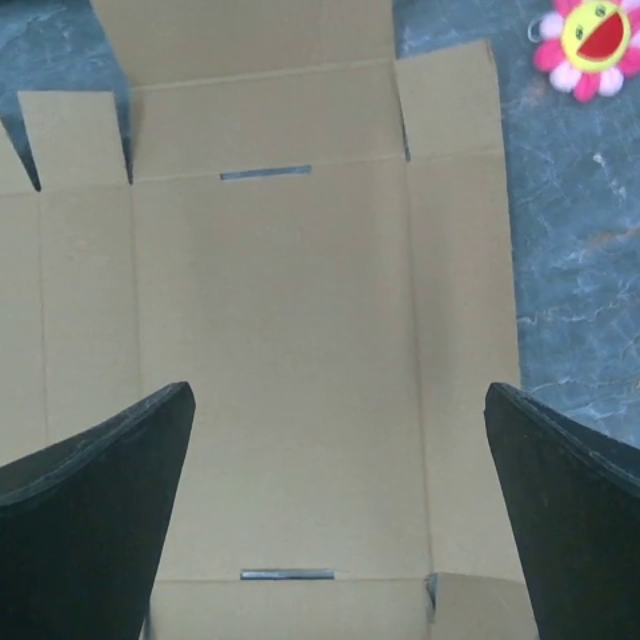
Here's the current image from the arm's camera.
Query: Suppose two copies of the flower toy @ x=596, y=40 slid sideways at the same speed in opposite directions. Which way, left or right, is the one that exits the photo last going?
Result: left
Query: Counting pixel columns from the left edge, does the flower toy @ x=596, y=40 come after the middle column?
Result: yes
